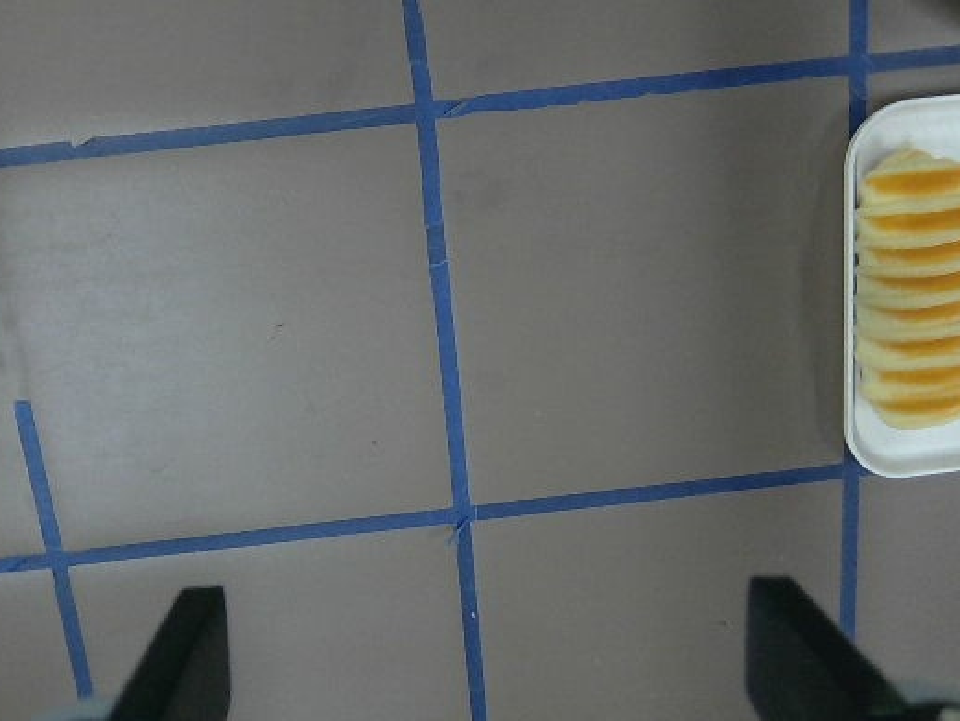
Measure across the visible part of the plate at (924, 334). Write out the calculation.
Physical size ≈ 22.1 cm
Endpoints: (924, 98), (924, 472)
Size in the image = 472 - 98 = 374 px
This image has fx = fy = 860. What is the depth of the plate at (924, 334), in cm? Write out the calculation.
Depth = focal length × physical size / size in the image = 860 × 22.1 / 374 = 50.8 cm
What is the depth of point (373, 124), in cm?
46.5
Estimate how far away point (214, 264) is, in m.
0.478
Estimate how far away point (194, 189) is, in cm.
46.8
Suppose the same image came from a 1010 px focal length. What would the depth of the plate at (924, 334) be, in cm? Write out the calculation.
Depth = focal length × physical size / size in the image = 1010 × 22.1 / 374 = 59.7 cm
